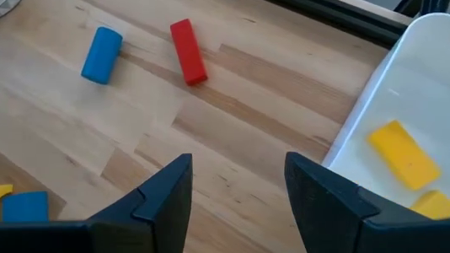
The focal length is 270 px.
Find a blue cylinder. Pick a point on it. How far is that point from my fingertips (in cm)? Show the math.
Where the fingertips would meet: at (241, 163), depth: about 10.9 cm
Blue cylinder: at (104, 48), depth: about 32.3 cm
Ahead = object depth - fingertip depth = 32.3 - 10.9 = 21.4 cm
Right of the fingertips: about -14.1 cm
Down from the fingertips: about -10.0 cm
Distance = sqrt(ahead^2 + right^2 + down^2) = sqrt(21.4^2 + (-14.1)^2 + (-10.0)^2) = 27.5 cm
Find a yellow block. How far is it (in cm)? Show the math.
Location: (409, 163)
Edges: (390, 168), (416, 144)
Span in the image = sqrt((416 - 390)^2 + (168 - 144)^2) = 35 px
Actual span: about 3.3 cm
Distance = focal length * actual span / span in the image = 270 * 3.3 / 35 = 25.5 cm
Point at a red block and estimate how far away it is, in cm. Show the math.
Location: (185, 41)
Edges: (178, 55), (199, 49)
Span in the image = sqrt((199 - 178)^2 + (55 - 49)^2) = 22 px
Actual span: about 2.5 cm
Distance = focal length * actual span / span in the image = 270 * 2.5 / 22 = 30.7 cm
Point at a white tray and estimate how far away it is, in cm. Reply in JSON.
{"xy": [421, 92], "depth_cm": 27.8}
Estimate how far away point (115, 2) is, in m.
0.364
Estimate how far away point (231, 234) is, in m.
0.285
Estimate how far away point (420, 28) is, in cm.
22.7
